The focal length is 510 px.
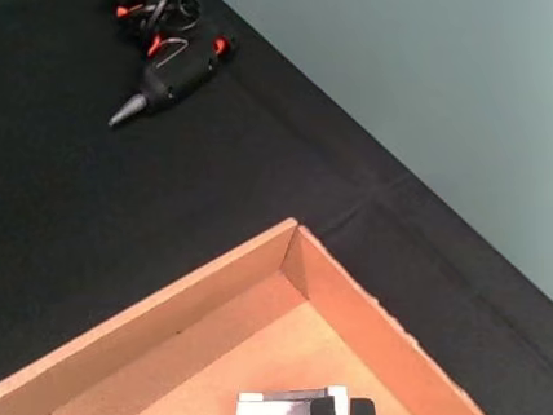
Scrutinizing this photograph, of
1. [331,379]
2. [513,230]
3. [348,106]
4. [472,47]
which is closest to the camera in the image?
[331,379]

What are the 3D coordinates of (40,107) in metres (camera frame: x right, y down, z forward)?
(-0.140, -0.059, 0.312)

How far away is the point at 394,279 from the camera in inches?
11.54

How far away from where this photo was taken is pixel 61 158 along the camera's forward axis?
0.29m

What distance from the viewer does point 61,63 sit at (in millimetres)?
339

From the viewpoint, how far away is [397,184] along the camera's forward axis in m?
0.34

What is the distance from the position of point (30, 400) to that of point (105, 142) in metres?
0.16

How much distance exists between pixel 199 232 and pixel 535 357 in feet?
0.67

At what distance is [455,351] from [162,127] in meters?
0.22

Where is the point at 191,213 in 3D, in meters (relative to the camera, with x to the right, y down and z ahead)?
(-0.047, 0.004, 0.290)

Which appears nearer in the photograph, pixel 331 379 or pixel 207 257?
pixel 331 379

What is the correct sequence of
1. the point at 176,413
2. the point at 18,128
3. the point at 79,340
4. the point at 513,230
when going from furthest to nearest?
1. the point at 513,230
2. the point at 18,128
3. the point at 176,413
4. the point at 79,340

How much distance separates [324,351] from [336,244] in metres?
0.07

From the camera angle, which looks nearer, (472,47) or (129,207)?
(129,207)

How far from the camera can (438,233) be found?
32.2 centimetres

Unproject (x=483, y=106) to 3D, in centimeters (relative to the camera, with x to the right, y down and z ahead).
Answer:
(24.0, -11.7, 58.1)

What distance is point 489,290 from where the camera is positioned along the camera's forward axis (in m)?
0.30

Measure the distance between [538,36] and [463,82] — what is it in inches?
3.92

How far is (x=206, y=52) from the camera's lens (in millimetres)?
348

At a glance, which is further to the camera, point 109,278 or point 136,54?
point 136,54

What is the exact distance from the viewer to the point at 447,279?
30.1 centimetres

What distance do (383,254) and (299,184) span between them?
6.8 centimetres

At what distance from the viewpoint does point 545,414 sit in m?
0.26
